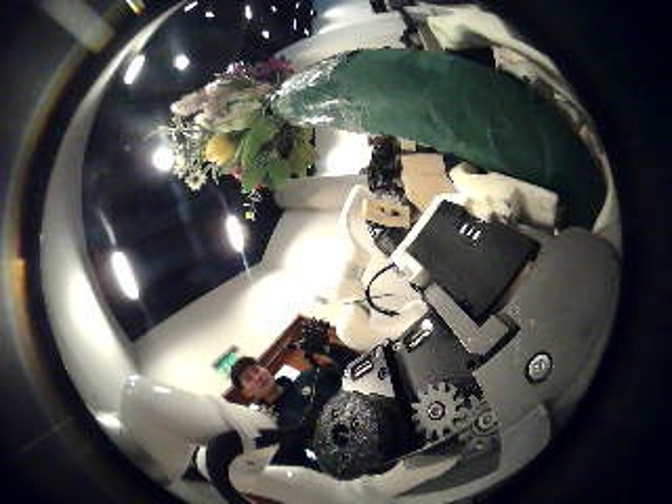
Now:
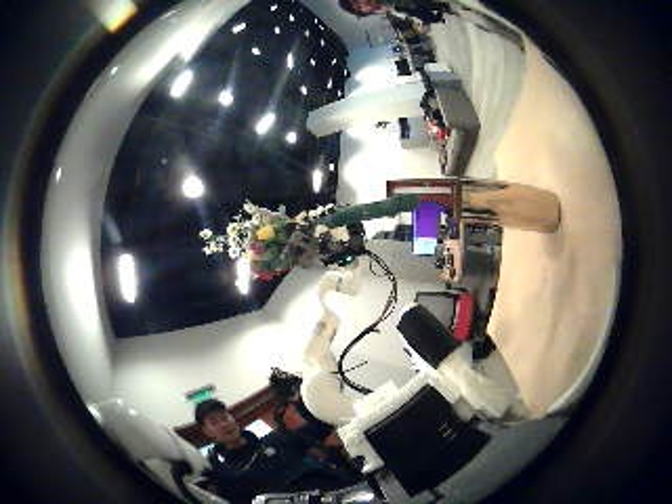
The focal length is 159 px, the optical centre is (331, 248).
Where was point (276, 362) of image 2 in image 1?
[286, 307]
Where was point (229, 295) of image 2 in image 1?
[226, 256]
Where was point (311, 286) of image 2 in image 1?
[304, 230]
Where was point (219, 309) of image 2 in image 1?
[220, 274]
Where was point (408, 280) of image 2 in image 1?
hidden
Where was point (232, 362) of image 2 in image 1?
[246, 318]
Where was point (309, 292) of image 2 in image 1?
[303, 236]
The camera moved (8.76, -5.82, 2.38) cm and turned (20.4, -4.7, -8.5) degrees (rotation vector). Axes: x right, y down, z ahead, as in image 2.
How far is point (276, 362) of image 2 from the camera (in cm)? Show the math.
In image 1: (286, 307)
Lens distortion: too large to triangulate
Estimated depth ≈ 173.6 cm
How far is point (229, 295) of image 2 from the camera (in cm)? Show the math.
In image 1: (226, 256)
Lens distortion: too large to triangulate
Estimated depth ≈ 269.4 cm
